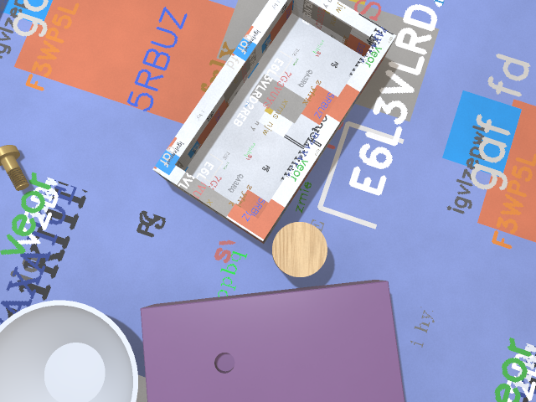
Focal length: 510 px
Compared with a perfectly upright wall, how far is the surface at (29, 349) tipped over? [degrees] 44
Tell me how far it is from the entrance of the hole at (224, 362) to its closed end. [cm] 0.6
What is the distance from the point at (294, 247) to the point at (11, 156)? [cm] 17.4
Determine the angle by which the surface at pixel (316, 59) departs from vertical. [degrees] 90
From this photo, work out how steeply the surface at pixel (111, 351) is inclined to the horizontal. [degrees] 46
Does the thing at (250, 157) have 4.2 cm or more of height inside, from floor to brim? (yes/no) No
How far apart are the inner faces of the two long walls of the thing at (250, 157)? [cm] 5.3
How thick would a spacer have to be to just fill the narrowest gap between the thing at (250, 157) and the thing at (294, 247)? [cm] 0.4
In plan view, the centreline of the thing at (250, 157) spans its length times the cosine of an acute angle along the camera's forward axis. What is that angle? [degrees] 36
